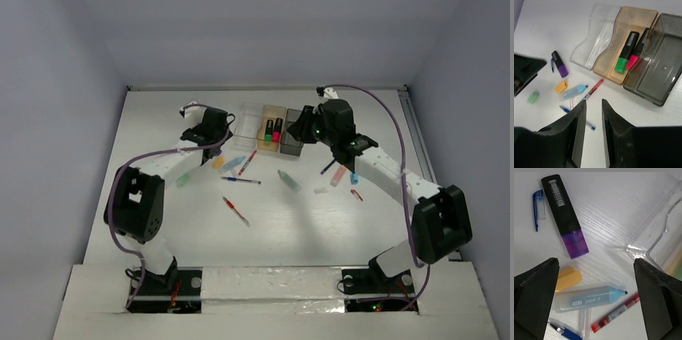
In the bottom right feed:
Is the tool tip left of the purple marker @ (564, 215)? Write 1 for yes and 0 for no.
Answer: 0
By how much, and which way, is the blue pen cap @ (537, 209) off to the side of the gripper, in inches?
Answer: left 2.9in
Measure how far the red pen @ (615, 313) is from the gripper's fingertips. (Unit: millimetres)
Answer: about 135mm
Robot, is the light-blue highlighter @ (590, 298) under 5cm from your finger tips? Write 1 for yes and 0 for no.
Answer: 0
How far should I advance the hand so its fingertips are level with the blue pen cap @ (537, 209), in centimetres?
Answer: about 8.3cm
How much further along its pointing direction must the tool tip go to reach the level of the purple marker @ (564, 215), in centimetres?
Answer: about 7.7cm
